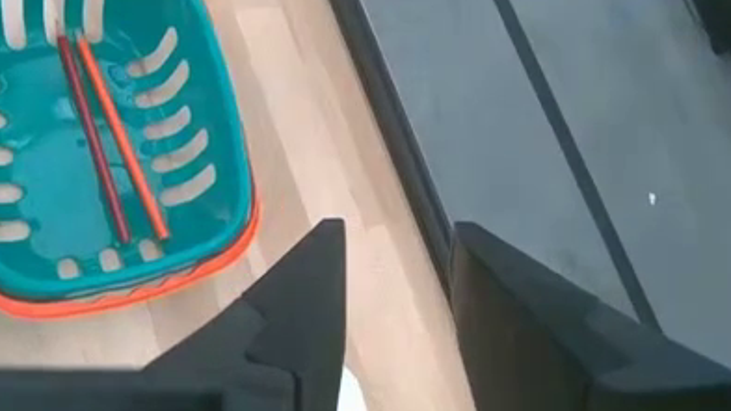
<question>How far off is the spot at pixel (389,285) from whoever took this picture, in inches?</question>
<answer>around 20.5 in</answer>
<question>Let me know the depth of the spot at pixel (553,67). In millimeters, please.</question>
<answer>around 2069 mm</answer>
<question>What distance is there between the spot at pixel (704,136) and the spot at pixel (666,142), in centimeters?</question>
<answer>around 24.2 cm</answer>
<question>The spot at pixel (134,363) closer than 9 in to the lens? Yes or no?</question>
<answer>no</answer>
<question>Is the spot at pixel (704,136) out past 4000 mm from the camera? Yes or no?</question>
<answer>no</answer>
